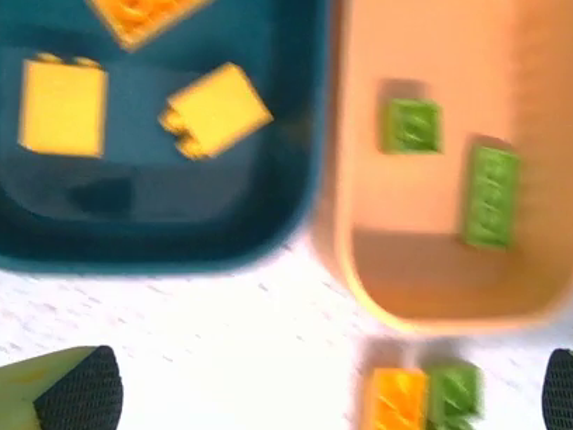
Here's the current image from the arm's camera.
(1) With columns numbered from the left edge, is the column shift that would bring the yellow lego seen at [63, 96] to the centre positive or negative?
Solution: Positive.
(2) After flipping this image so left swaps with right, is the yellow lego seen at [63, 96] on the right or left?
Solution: Right.
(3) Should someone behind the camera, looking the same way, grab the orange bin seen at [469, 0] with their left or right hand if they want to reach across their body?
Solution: Left.
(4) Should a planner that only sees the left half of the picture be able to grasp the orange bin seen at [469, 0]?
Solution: No.
